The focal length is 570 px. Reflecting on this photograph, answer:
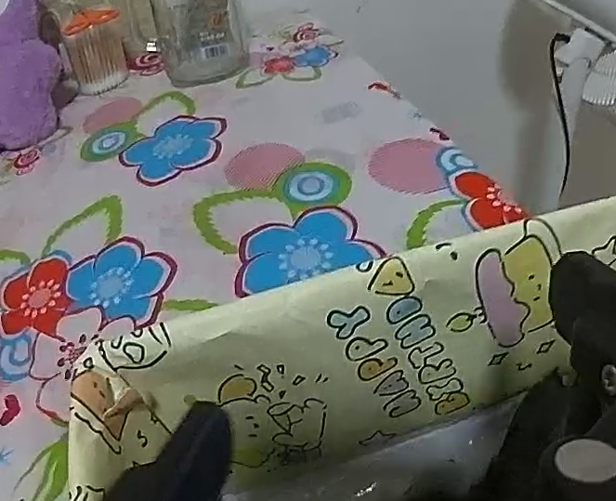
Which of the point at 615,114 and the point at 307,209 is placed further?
the point at 615,114

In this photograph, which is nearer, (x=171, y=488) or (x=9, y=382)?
(x=171, y=488)

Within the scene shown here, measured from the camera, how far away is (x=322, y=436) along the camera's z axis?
18.1 centimetres

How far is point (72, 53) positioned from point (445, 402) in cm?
47.4

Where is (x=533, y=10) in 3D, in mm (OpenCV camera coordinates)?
(304, -340, 706)

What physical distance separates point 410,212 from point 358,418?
0.545ft

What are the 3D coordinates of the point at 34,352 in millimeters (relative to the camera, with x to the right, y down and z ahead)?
(-151, 54, 284)

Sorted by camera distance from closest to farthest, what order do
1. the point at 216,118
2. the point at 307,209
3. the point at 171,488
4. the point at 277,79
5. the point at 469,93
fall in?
the point at 171,488 → the point at 307,209 → the point at 216,118 → the point at 277,79 → the point at 469,93

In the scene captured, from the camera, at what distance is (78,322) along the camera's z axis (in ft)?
0.968

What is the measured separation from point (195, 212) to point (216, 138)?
8.6 cm

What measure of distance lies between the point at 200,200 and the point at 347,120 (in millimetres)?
125

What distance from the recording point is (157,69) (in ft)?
1.772

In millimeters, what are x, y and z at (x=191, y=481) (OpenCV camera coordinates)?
(-21, 39, 92)

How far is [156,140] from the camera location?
1.403 ft

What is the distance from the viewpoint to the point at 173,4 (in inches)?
17.48

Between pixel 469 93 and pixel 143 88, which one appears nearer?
pixel 143 88

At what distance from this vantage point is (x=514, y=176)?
0.895 metres

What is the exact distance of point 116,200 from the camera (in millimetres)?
376

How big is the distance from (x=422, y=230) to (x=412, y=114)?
0.432 feet

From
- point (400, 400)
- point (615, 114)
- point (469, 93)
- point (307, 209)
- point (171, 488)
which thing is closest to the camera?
point (171, 488)

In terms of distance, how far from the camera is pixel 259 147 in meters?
0.394

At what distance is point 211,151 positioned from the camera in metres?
0.400

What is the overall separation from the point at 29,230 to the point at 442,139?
294 millimetres
